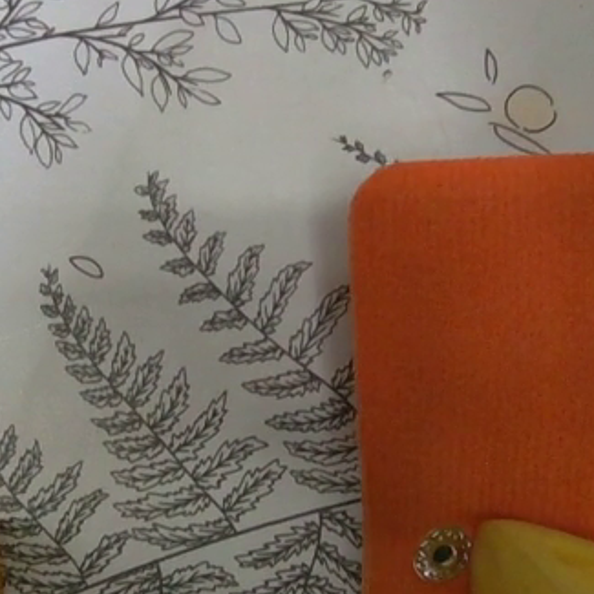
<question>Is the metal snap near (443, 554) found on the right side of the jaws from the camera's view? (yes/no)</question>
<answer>Yes</answer>
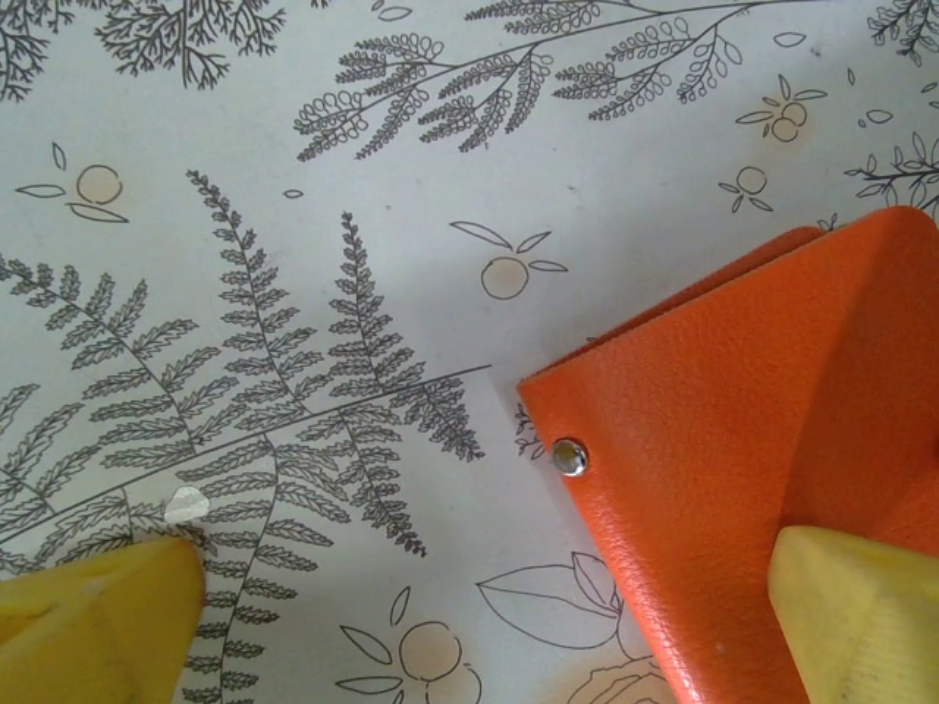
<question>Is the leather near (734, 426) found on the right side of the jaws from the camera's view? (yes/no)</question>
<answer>Yes</answer>
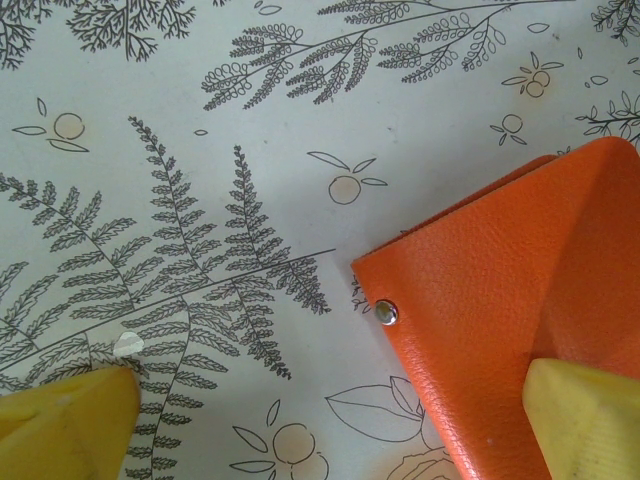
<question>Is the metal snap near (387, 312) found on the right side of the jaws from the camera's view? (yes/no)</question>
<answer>Yes</answer>
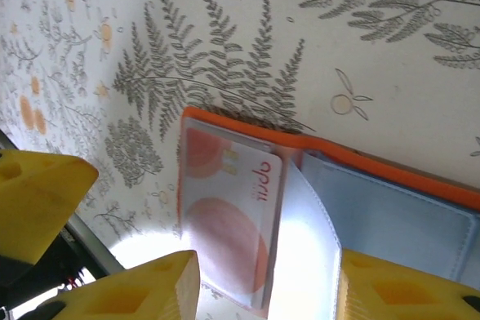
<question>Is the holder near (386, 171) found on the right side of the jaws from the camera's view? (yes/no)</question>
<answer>Yes</answer>
